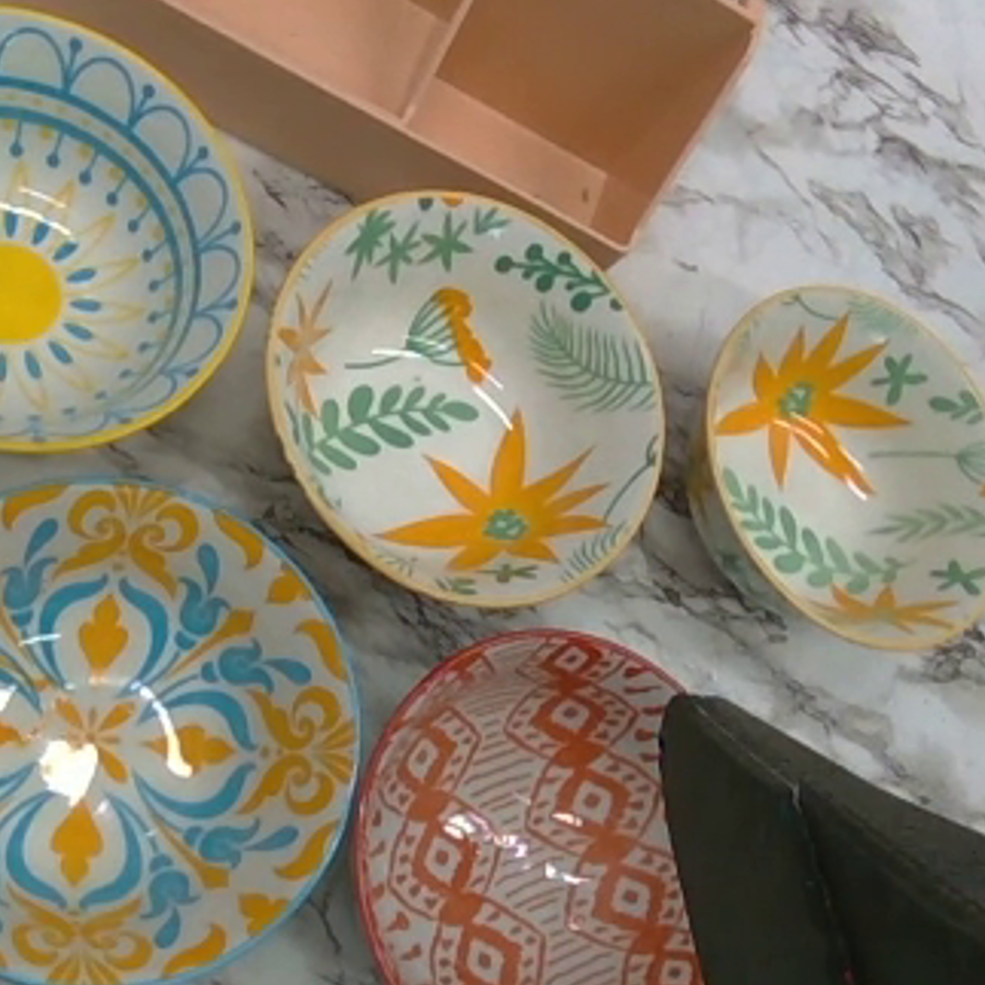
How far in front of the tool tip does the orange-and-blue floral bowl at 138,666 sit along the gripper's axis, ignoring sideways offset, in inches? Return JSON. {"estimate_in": 4.3}
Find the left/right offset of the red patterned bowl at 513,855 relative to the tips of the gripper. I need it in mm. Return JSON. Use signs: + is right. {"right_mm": 50}
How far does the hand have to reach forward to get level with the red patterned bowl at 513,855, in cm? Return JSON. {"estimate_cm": 8.1}
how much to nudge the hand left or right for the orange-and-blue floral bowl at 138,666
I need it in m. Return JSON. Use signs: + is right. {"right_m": -0.055}
